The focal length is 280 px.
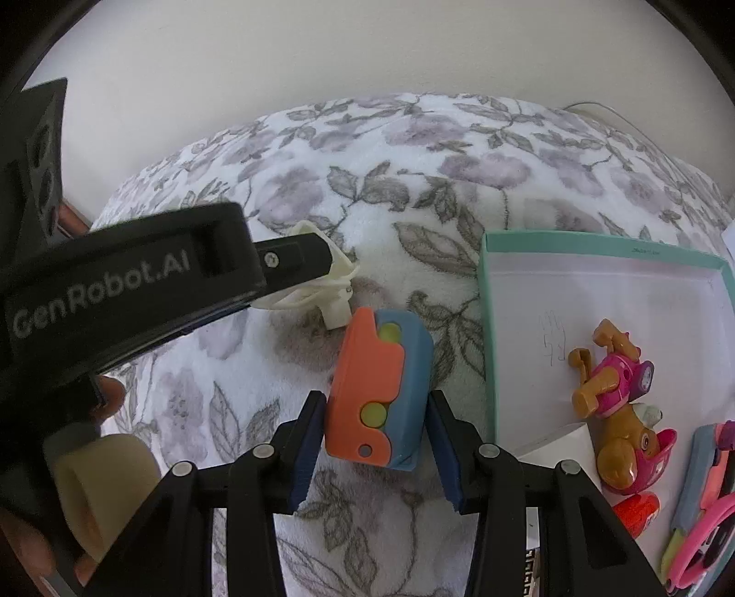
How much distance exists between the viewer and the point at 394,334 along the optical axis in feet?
0.398

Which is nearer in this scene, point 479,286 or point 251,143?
point 479,286

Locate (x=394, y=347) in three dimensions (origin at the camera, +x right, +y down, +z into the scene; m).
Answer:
(0.009, 0.010, 0.118)

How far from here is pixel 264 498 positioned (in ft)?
0.207

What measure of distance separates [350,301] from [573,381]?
0.423 ft

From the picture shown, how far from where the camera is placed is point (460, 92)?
0.235 meters

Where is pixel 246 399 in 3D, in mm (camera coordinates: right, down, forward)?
(-74, 45, 151)

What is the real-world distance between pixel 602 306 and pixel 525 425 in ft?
0.270

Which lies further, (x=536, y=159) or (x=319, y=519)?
(x=536, y=159)

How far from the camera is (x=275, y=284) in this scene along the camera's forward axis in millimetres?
92

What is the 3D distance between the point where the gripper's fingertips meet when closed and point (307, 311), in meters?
0.068

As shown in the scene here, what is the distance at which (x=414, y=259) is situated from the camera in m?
0.161

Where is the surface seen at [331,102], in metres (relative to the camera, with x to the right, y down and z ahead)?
(-0.052, -0.284, 0.278)

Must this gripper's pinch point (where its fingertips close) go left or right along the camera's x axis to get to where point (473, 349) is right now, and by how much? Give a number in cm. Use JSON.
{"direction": "right", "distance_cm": 5.0}

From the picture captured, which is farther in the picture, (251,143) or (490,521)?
(251,143)

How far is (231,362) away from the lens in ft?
0.532

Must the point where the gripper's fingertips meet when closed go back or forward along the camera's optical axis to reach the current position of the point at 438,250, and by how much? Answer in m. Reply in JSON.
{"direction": "forward", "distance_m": 0.030}

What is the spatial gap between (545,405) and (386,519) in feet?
0.308

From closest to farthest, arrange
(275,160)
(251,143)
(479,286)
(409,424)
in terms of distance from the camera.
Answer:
(409,424) < (479,286) < (275,160) < (251,143)

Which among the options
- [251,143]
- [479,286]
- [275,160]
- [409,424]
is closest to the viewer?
[409,424]

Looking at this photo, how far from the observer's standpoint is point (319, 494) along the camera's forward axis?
0.123m

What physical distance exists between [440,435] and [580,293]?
11.5 cm

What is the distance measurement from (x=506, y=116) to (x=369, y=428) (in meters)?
0.299

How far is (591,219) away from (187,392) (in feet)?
1.007

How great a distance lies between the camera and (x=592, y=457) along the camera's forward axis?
3.03 inches

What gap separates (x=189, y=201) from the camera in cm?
26.1

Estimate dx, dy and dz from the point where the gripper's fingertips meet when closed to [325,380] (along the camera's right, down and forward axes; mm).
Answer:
(-26, -7, 16)
